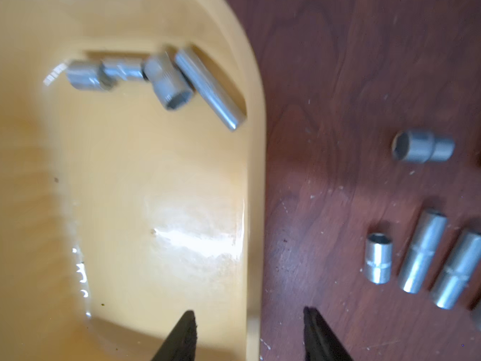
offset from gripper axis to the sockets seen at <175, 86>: left 4 cm, up 8 cm
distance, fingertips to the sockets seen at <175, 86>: 11 cm
